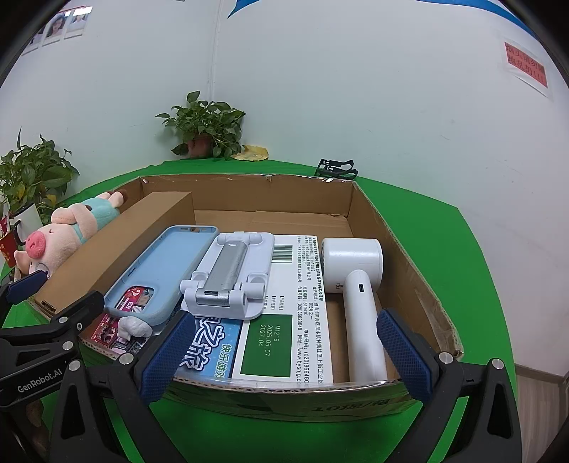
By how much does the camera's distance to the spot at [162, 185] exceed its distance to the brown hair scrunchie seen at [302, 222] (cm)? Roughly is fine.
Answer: Not in frame.
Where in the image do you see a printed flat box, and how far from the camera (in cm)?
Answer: [298, 321], 15 centimetres
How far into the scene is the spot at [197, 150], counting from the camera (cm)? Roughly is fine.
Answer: 96
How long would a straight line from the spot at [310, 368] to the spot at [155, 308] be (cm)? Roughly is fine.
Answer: 12
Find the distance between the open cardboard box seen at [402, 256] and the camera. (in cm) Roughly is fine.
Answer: 17
